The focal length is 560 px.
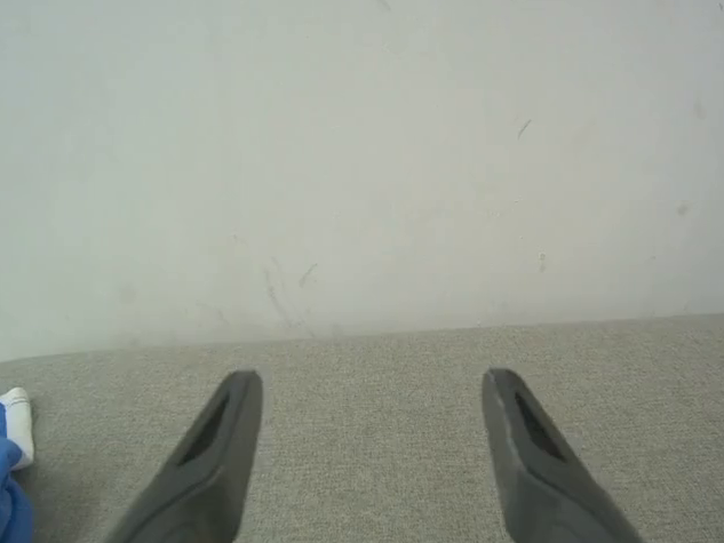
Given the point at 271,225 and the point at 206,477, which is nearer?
the point at 206,477

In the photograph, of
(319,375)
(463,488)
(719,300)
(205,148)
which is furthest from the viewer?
(719,300)

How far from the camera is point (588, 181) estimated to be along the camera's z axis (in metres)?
0.497

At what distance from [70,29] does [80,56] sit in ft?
0.064

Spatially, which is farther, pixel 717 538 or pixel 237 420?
pixel 717 538

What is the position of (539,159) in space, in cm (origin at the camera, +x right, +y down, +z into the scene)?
(15.4, -9.8, 48.6)

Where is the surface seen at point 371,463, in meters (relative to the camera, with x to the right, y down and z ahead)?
(0.005, 0.098, 0.283)

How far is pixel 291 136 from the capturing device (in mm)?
475

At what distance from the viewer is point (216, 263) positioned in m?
0.541

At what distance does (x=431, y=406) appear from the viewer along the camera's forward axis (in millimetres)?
314

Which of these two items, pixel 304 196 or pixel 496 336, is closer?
pixel 496 336

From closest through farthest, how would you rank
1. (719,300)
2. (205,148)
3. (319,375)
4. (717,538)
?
(717,538) < (319,375) < (205,148) < (719,300)

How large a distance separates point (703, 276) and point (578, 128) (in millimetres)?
219

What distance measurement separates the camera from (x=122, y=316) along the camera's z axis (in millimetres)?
571

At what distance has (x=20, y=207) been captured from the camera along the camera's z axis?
50.7cm

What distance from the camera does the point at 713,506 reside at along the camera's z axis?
0.225m

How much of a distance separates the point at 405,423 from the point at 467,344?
0.273ft

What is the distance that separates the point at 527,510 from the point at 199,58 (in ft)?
1.438

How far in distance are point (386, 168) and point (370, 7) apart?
127 mm

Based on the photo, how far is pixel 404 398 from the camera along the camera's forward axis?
0.324 meters

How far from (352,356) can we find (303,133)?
0.660ft

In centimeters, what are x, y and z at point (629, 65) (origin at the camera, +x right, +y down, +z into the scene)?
(21.5, -16.5, 44.5)

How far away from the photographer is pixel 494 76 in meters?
0.449
